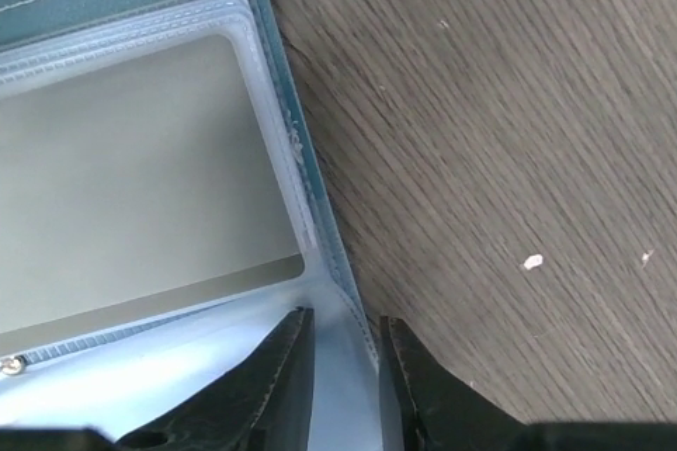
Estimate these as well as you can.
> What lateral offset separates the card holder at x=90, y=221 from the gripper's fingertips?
It's 55 mm left.
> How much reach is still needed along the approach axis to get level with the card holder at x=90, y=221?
Close to 9 mm.
